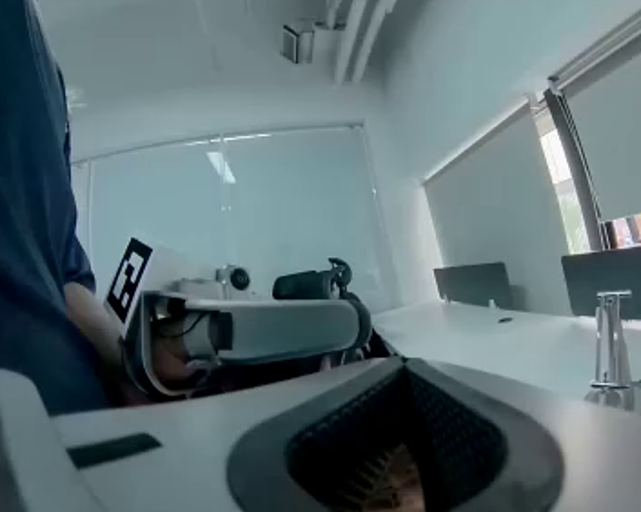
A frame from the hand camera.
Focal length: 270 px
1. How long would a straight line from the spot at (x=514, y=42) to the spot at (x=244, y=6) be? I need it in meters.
2.663
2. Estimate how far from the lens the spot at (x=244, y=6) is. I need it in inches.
86.2
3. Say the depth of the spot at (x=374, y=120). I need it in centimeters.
226.2
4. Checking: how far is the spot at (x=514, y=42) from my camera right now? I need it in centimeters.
76.6
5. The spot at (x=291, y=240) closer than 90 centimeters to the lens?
No
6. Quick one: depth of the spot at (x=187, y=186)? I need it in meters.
2.188
